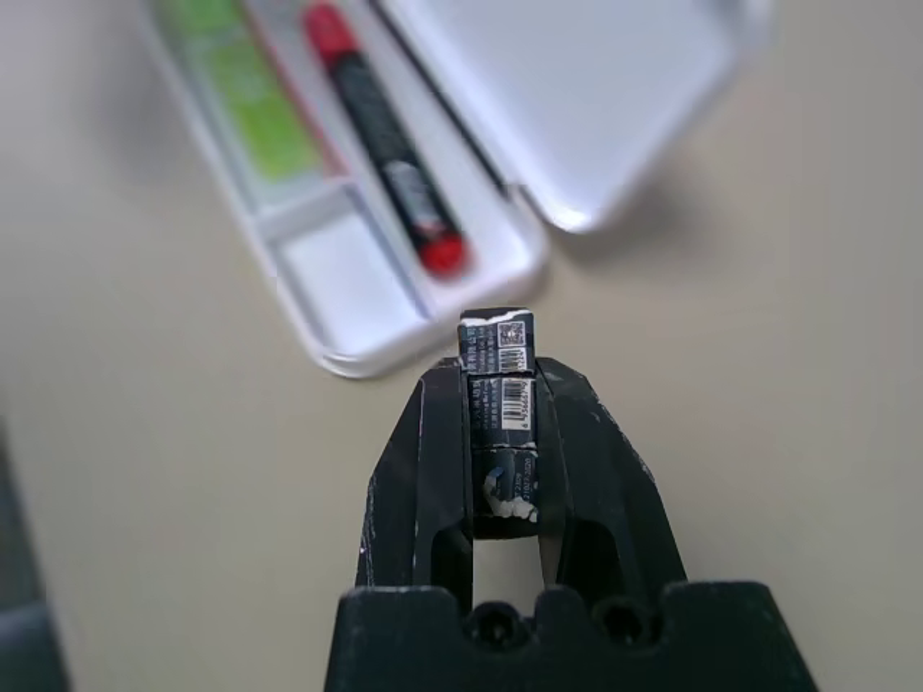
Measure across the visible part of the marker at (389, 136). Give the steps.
Physical size ≈ 1.4 cm
Edge pixels: (367, 149), (402, 130)
Size in pixels = √((402 − 367)² + (149 − 130)²) = 40 px
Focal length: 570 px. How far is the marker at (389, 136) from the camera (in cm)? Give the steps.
Depth = focal length × physical size / size in pixels = 570 × 1.4 / 40 = 19.9 cm
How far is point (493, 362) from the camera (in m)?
0.105
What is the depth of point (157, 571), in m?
0.165
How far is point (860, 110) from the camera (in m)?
0.231
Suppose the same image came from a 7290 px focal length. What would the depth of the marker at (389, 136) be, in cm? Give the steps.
Depth = focal length × physical size / size in pixels = 7290 × 1.4 / 40 = 255.2 cm
